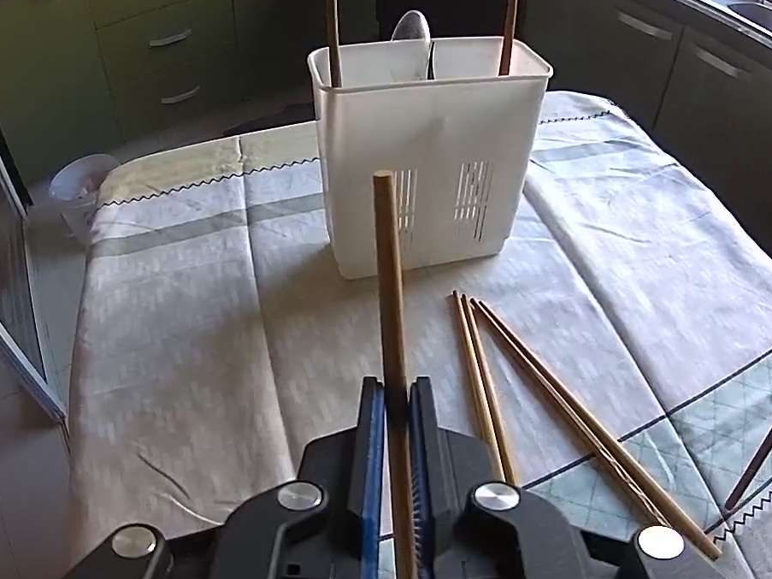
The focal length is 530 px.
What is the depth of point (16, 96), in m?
1.284
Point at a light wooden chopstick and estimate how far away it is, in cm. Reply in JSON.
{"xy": [656, 499], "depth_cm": 26.9}
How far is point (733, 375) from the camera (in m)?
0.334
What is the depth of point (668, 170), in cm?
50.9
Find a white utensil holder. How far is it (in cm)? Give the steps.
Location: (456, 136)
Endpoints: (321, 165), (533, 141)
Span in pixels = √((533 - 321)² + (165 - 141)²) = 213 px
Real span ≈ 13.8 cm
Distance from the camera = focal length × real span / span in pixels = 530 × 13.8 / 213 = 34.3 cm
